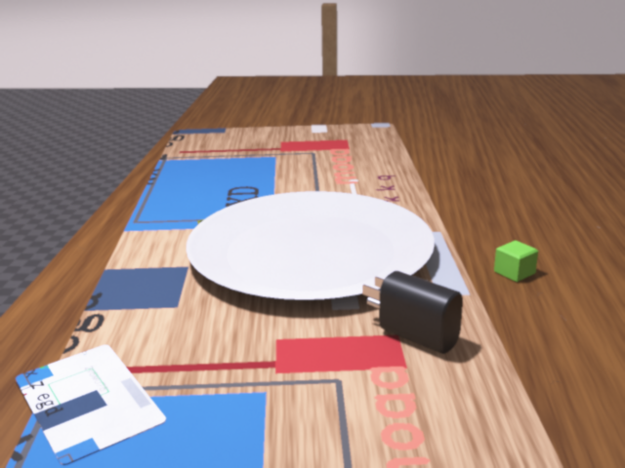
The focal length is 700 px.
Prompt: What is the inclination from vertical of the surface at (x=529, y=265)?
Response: 0°

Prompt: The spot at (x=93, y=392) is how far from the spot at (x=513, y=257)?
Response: 0.28 metres

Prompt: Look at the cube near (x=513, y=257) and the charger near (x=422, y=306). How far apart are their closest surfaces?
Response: 0.09 metres

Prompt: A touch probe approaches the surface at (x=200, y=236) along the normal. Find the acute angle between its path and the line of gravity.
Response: 24°

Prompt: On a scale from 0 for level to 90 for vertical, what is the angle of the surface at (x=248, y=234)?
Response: 2°

